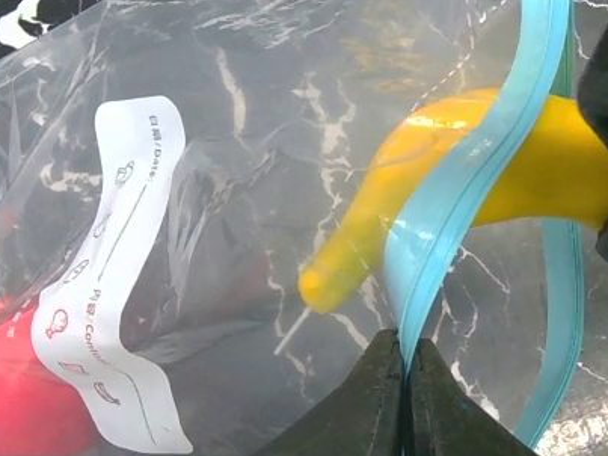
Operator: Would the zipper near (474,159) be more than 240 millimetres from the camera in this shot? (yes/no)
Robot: no
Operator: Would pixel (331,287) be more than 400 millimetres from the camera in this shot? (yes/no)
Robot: no
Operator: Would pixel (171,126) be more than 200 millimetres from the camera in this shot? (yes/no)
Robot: yes
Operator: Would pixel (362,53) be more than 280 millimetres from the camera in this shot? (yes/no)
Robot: yes
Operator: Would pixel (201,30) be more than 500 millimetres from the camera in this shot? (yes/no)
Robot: no
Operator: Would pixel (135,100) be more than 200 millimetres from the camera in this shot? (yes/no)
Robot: yes
